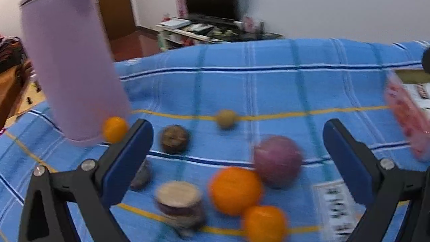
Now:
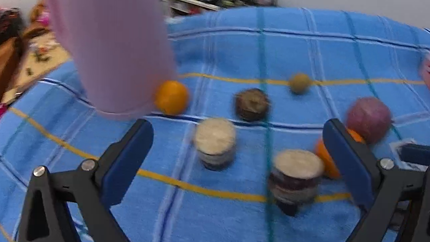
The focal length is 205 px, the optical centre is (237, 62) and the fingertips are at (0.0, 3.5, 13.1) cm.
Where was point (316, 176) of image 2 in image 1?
[187, 206]
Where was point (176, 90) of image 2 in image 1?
[117, 125]
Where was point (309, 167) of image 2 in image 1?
[181, 198]
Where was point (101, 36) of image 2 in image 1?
[60, 82]
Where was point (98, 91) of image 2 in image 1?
[65, 123]
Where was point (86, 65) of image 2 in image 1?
[55, 103]
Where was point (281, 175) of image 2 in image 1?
[159, 199]
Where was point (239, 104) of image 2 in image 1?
[161, 138]
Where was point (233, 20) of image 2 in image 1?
[177, 60]
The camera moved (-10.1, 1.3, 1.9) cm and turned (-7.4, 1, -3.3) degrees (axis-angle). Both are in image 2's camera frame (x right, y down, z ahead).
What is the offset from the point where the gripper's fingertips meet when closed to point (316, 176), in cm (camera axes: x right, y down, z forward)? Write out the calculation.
Same point in image 1: (187, 206)
Lens distortion: too large to triangulate
Estimated depth ≈ 11.7 cm
Right of the camera ≈ 5.4 cm
Down from the camera ≈ 7.8 cm
From the fingertips = (right, down, depth) - fingertips = (5.4, 7.8, 11.7) - (0.0, 3.5, 13.1) = (5.4, 4.3, -1.4) cm
Would the fingertips close on that exact spot? no
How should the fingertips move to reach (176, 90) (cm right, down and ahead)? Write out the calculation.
Same point in image 1: (117, 125)
Lens distortion: too large to triangulate
Estimated depth ≈ 21.4 cm
Right of the camera ≈ -6.6 cm
Down from the camera ≈ 3.0 cm
From the fingertips = (right, down, depth) - fingertips = (-6.6, 3.0, 21.4) - (0.0, 3.5, 13.1) = (-6.6, -0.5, 8.3) cm
Would the fingertips close on that exact spot? no
